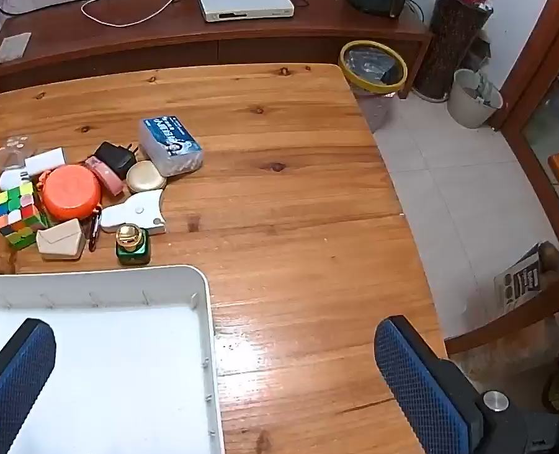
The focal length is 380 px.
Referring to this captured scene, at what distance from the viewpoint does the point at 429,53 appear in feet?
4.831

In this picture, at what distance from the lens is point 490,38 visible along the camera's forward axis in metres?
1.472

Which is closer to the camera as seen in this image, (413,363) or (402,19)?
(413,363)

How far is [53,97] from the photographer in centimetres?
53.7

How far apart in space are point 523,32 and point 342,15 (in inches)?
33.75

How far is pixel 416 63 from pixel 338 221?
1.278m

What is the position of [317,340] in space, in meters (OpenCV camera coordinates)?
(0.045, 0.126, 0.416)

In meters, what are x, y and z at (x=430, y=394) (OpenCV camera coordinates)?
(0.037, 0.039, 0.080)

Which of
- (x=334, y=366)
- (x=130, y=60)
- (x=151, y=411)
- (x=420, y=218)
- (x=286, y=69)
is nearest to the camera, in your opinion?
(x=151, y=411)

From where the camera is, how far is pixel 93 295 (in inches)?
14.42

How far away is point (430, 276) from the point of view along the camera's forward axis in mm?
1223

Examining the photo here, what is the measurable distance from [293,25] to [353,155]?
2.905 feet

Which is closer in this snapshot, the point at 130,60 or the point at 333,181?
the point at 333,181

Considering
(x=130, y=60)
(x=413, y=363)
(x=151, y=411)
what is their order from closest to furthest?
1. (x=413, y=363)
2. (x=151, y=411)
3. (x=130, y=60)

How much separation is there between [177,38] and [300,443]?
1185mm

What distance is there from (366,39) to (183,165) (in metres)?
1.131

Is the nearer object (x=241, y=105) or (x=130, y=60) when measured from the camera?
(x=241, y=105)

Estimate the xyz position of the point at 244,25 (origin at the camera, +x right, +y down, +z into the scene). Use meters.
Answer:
(-0.098, -0.682, 1.171)

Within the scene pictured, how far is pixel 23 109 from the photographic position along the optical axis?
0.516m

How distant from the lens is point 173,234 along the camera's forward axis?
0.452 metres

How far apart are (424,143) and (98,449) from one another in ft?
5.101

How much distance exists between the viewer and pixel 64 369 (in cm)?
34.9

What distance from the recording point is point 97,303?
15.04 inches
